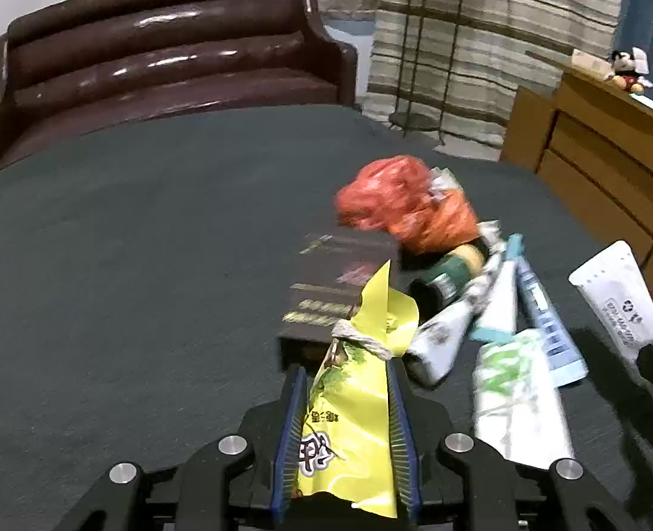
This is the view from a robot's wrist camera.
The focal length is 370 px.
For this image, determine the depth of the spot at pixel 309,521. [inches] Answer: 4.3 inches.
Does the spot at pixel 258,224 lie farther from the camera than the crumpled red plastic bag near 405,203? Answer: Yes.
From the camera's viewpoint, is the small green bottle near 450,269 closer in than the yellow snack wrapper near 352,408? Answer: No.
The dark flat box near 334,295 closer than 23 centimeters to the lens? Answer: Yes.
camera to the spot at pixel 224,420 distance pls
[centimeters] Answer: 14.2 centimeters.
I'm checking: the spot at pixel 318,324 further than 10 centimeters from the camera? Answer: Yes.
